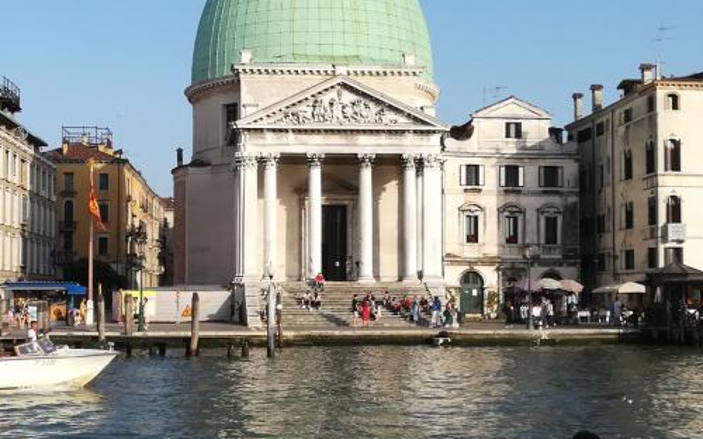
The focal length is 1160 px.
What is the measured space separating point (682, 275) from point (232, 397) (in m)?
28.2

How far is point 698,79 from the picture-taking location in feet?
189

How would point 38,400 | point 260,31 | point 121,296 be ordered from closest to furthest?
point 38,400, point 121,296, point 260,31

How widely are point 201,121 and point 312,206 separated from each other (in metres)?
12.5

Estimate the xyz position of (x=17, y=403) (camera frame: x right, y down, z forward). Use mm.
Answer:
(-7402, 4071, 25212)

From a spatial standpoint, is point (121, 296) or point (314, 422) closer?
point (314, 422)

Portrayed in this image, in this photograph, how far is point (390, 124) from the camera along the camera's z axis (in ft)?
175

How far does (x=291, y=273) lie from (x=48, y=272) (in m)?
24.2

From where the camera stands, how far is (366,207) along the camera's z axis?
53803 millimetres

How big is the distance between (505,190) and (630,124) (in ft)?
23.4

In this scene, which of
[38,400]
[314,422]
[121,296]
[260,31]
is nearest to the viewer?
[314,422]

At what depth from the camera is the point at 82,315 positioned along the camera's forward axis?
50704 mm

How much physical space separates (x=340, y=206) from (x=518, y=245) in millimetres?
9994

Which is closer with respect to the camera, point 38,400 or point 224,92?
point 38,400

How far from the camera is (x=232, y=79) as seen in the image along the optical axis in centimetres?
6036

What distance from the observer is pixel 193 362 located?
3718 cm

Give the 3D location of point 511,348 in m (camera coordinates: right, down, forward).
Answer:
(5.96, 4.82, 43.63)

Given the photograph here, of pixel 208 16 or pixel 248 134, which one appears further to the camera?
pixel 208 16

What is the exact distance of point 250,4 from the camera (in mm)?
60778

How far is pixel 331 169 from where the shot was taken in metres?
57.4

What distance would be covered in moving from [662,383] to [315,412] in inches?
444

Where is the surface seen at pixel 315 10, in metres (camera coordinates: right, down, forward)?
(-1.85, -10.74, 59.57)

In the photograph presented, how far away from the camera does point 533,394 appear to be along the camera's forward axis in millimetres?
27143
